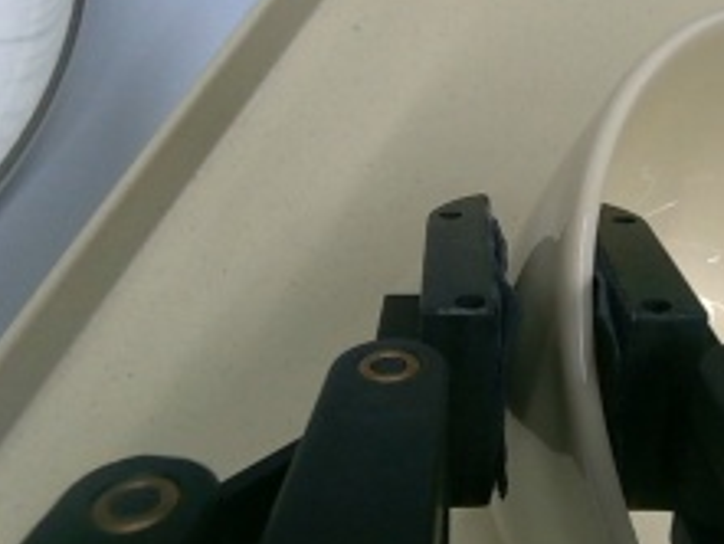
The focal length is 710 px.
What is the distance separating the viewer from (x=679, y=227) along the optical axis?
0.448 feet

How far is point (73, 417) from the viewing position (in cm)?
16.0

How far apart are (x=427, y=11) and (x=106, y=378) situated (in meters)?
0.119

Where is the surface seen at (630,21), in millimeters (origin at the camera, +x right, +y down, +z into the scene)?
(75, -71, 192)

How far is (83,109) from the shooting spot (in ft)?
0.586

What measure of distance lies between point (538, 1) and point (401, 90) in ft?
0.158

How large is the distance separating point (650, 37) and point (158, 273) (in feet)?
0.470

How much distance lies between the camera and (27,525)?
15.5cm

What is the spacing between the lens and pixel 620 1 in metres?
0.193

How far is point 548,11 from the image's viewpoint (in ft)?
0.626

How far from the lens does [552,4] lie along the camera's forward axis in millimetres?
191

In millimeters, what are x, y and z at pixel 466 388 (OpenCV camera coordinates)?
(12, 13, 77)

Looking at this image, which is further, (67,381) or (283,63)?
(283,63)

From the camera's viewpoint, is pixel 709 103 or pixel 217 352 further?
pixel 217 352

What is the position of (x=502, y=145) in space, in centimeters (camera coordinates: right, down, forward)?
(3.6, -3.2, 18.1)

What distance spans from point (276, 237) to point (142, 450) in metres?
0.054

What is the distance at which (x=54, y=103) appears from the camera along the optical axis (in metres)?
0.179

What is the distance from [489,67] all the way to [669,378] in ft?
0.440

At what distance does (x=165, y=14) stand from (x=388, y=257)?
0.081 m

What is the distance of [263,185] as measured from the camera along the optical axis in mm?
174

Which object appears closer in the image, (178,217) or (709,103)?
(709,103)

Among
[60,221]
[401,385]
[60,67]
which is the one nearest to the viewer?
[401,385]

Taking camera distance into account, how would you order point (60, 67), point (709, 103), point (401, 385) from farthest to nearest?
point (60, 67)
point (709, 103)
point (401, 385)
